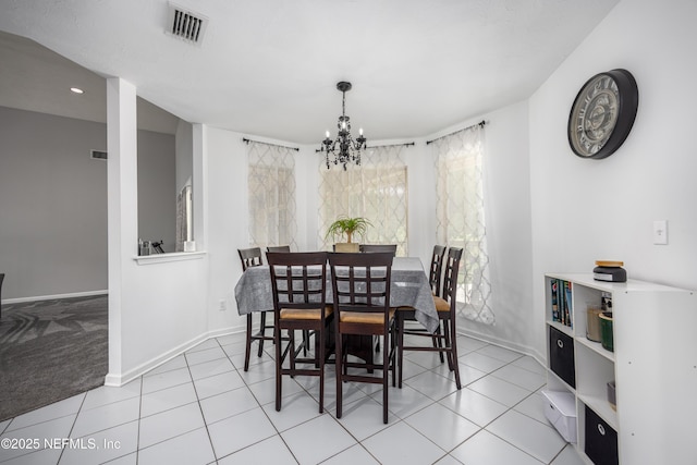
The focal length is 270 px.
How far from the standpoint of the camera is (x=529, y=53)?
2059 millimetres

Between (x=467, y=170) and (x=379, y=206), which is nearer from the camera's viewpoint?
(x=467, y=170)

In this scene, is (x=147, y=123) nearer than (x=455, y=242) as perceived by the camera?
No

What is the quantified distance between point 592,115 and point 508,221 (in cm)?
129

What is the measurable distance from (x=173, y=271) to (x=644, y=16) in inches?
155

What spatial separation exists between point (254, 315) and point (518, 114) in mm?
3935

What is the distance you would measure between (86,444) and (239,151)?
3.05m

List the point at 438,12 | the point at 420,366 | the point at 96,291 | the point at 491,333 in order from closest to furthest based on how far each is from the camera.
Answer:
the point at 438,12
the point at 420,366
the point at 491,333
the point at 96,291

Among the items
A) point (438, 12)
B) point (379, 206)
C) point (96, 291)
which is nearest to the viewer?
point (438, 12)

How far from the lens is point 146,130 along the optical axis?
536 centimetres

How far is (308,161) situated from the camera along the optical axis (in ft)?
13.6

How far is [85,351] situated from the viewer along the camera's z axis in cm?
280

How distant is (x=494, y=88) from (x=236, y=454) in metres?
3.41

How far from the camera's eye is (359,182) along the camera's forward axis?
3926 millimetres

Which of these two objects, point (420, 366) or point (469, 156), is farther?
point (469, 156)

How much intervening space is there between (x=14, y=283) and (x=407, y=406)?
6.27 m

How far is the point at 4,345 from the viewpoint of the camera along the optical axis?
2.89 m

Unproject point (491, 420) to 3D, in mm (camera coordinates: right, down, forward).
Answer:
(918, 1208, 1754)

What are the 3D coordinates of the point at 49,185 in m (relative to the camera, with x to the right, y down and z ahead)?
(-5.05, -0.79, 4.62)

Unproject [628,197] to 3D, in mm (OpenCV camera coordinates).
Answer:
(1596, -198, 1557)

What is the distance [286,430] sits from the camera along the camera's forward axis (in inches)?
66.0

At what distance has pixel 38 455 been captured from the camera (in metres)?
1.50

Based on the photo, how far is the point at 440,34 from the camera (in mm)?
1837
